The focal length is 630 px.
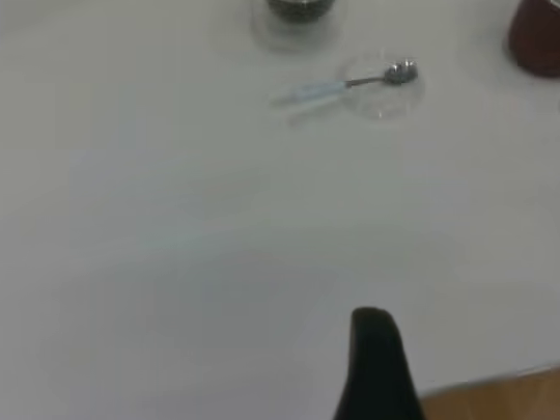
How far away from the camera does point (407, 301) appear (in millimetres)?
539

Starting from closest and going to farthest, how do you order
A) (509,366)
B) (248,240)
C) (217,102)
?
1. (509,366)
2. (248,240)
3. (217,102)

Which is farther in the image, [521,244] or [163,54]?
[163,54]

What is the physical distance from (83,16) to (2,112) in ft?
0.469

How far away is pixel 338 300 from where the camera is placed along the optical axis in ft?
1.772

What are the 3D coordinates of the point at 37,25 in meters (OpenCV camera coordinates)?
(-0.261, -0.200, 0.689)

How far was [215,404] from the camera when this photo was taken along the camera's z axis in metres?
0.502

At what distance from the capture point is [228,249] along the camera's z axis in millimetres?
563

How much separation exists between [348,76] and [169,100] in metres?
0.184

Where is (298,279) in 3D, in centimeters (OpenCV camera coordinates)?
(1.6, 6.0, 54.9)

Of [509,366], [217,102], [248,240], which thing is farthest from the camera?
[217,102]

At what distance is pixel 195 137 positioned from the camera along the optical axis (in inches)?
24.41

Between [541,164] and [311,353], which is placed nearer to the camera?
[311,353]

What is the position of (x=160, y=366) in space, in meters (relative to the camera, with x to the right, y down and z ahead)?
(-0.097, 0.127, 0.516)

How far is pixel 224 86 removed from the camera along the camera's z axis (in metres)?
0.648

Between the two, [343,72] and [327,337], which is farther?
[343,72]

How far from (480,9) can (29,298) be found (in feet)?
1.765

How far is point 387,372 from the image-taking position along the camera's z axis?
9.9 centimetres

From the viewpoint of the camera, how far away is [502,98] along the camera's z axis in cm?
63.5

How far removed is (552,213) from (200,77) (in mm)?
363

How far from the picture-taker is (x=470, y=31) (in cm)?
67.5

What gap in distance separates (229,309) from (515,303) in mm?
240

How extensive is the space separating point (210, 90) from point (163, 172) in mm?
105
